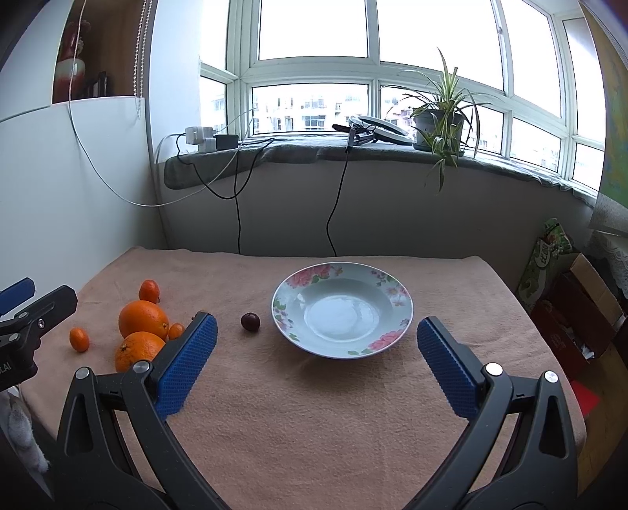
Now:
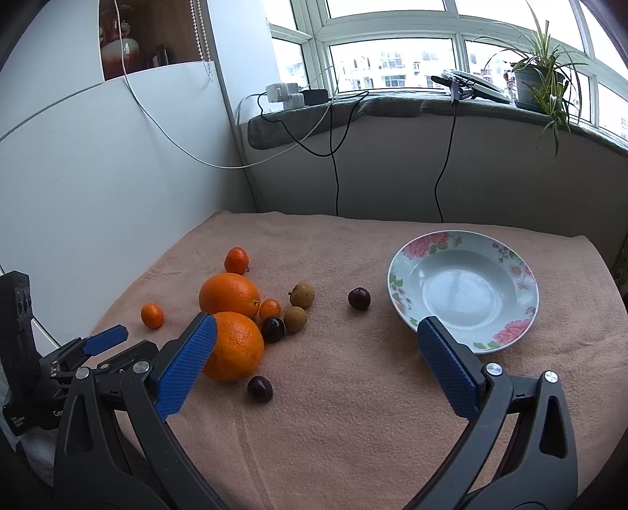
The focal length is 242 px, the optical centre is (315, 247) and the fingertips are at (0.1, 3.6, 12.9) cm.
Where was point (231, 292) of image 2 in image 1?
[144, 316]
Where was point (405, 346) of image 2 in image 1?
[290, 358]
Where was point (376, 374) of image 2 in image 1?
[266, 381]
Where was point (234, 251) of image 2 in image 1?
[146, 283]
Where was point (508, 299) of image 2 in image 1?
[385, 315]
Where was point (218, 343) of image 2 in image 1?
[136, 355]
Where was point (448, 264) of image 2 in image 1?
[330, 290]
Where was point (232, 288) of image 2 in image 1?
[146, 312]
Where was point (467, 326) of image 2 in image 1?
[347, 339]
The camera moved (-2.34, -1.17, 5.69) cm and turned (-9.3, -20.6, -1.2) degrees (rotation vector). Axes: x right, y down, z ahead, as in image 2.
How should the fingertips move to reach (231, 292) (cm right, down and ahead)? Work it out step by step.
Same point in image 1: (144, 316)
Lens distortion: too large to triangulate
Estimated depth ≈ 25.1 cm
Right of the camera ≈ -9.2 cm
Down from the camera ≈ 5.0 cm
Offset = (right, down, depth) − fingertips = (-9.2, 5.0, 25.1) − (0.1, 3.6, 12.9) = (-9.3, 1.4, 12.2) cm
Would closing now pinch that exact spot? no
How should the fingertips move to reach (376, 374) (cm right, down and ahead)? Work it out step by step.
Same point in image 1: (266, 381)
Lens distortion: large, but it mostly cancels out here
Without the rotation = (266, 381) rotated by (9.3, 20.6, 1.2) degrees = (352, 332)
Shift in y = 332 − 374 = -42 px
Pixels from centre = 332 − 247 = 85 px
Depth = (focal length × move down − pixels from centre × move ahead) / shift = (242 × (-1.17) − 85 × 5.69) / (-42) = (-283.14 − 483.65) / (-42) = -766.79 / (-42) = 18.3 cm
Right of the camera ≈ 5.3 cm
Down from the camera ≈ 11.0 cm
Offset = (right, down, depth) − fingertips = (5.3, 11.0, 18.3) − (0.1, 3.6, 12.9) = (5.2, 7.4, 5.4) cm
Would closing now pinch that exact spot? no
